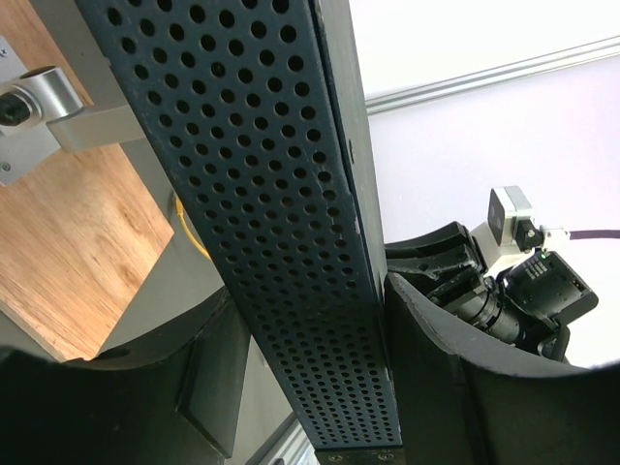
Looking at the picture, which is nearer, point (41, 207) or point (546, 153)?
point (41, 207)

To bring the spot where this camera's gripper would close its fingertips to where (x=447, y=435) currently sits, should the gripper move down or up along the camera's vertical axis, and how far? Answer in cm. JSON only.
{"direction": "down", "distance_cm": 2.1}

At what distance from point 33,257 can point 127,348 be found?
324mm

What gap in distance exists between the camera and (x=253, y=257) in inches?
4.03

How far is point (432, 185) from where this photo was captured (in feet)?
2.977

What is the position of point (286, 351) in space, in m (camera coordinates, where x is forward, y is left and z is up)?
(0.129, 0.010, -0.040)

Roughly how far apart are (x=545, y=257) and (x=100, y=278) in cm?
44.6

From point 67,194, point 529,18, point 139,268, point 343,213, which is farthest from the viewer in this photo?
point 529,18

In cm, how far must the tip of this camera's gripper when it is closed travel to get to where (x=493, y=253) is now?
25.1

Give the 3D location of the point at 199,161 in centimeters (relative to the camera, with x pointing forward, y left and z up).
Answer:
(8.5, 2.6, 1.6)

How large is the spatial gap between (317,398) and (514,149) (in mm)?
887

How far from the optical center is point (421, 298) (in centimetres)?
11.2

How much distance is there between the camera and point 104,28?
0.069 metres

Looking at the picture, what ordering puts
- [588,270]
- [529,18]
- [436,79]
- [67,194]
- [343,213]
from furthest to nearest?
[436,79]
[588,270]
[529,18]
[67,194]
[343,213]

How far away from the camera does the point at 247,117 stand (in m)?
0.078

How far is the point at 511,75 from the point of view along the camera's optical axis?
33.74 inches

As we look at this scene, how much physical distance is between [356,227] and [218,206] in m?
0.034

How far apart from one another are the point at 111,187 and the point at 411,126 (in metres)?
0.718

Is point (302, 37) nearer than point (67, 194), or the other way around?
point (302, 37)

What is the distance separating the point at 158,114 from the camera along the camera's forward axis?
0.260ft

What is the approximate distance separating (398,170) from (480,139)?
0.199 meters

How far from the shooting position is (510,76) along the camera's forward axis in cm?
85.9

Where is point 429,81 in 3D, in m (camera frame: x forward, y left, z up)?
(0.901, -0.274, 0.362)

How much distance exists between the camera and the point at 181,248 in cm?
55.4

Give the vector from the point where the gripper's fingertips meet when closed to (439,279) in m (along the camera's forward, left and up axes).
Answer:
(0.190, -0.111, -0.022)

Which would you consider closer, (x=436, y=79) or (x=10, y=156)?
(x=10, y=156)

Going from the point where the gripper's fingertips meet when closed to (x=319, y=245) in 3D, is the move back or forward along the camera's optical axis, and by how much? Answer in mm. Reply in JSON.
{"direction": "back", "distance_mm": 51}
